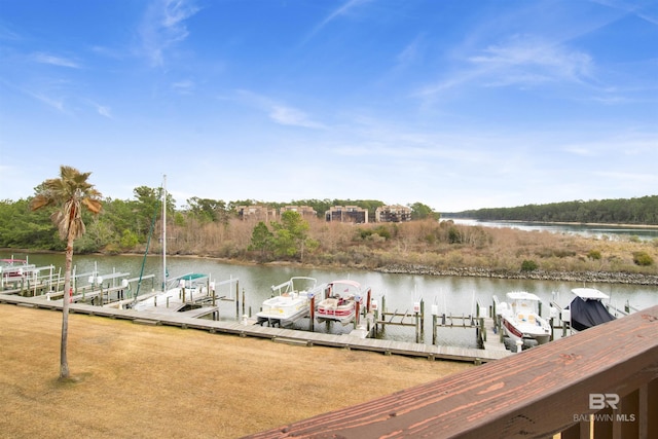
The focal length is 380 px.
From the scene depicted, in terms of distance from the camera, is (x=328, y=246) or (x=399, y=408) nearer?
(x=399, y=408)

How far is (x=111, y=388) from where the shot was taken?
8086mm

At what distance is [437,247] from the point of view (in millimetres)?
39188

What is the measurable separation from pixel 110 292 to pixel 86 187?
15.5 metres

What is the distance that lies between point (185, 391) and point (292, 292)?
8.82 metres

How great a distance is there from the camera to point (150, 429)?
6.55 meters

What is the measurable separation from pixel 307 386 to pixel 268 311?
698cm

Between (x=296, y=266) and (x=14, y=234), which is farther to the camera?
(x=14, y=234)

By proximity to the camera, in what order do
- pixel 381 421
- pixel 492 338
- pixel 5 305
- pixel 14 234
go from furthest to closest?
pixel 14 234 → pixel 5 305 → pixel 492 338 → pixel 381 421

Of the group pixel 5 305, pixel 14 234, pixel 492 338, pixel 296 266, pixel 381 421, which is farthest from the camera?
pixel 14 234

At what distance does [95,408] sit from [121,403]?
0.45 metres

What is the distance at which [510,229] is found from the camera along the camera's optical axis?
4091 cm

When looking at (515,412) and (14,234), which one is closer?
(515,412)

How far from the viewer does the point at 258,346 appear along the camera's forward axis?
1077 centimetres

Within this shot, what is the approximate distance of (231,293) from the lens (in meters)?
21.3

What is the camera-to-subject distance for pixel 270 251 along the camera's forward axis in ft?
120

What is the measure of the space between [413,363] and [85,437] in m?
7.05

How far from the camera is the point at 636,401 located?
80 centimetres

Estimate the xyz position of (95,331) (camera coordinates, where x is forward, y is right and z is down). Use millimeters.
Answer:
(11781, -7314, 3504)

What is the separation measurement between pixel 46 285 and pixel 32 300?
750 cm

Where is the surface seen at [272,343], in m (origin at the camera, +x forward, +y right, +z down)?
(11.08, -1.65, 3.66)

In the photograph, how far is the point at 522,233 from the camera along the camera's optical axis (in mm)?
39844

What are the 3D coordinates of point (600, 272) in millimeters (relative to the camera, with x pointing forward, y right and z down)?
(27422, 19793, 3891)
